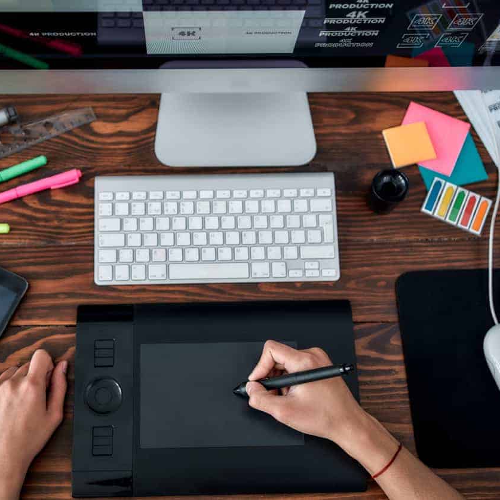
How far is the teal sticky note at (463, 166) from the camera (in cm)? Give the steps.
Edges: (422, 178), (480, 155)
Real size ≈ 9.8 cm
Size in pixels = √((480 − 422)² + (178 − 155)²) = 62 px
Focal length ≈ 540 px
Depth = focal length × real size ÷ size in pixels = 540 × 9.8 ÷ 62 = 85.4 cm
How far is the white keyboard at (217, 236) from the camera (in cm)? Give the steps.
Edges: (94, 231), (337, 227)
Real size ≈ 35.8 cm
Size in pixels = √((337 − 94)² + (231 − 227)²) = 243 px
Depth = focal length × real size ÷ size in pixels = 540 × 35.8 ÷ 243 = 79.6 cm
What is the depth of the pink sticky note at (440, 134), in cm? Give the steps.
Edges: (401, 123), (462, 147)
Real size ≈ 10.5 cm
Size in pixels = √((462 − 401)² + (147 − 123)²) = 66 px
Depth = focal length × real size ÷ size in pixels = 540 × 10.5 ÷ 66 = 85.9 cm
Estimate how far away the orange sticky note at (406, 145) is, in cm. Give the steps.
Edges: (388, 151), (431, 139)
Real size ≈ 7.1 cm
Size in pixels = √((431 − 388)² + (151 − 139)²) = 45 px
Depth = focal length × real size ÷ size in pixels = 540 × 7.1 ÷ 45 = 85.2 cm
